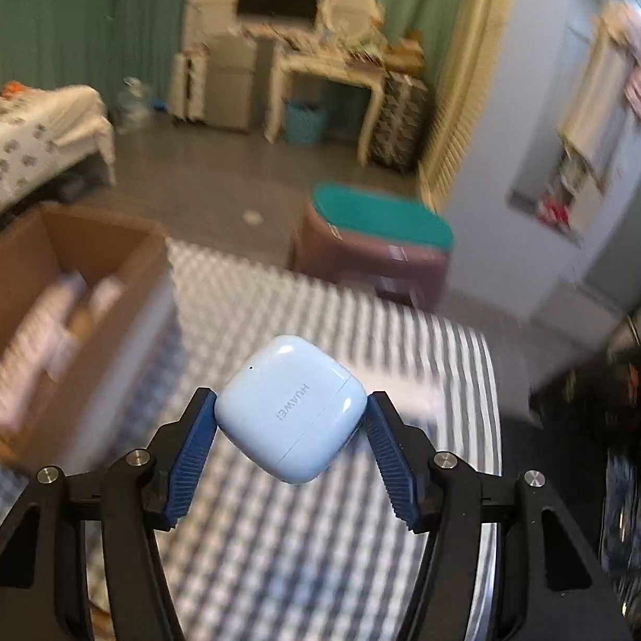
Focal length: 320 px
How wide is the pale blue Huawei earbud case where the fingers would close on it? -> 4.6 centimeters
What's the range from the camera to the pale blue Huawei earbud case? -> 10.5 centimeters
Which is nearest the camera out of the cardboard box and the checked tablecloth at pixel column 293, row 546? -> the checked tablecloth
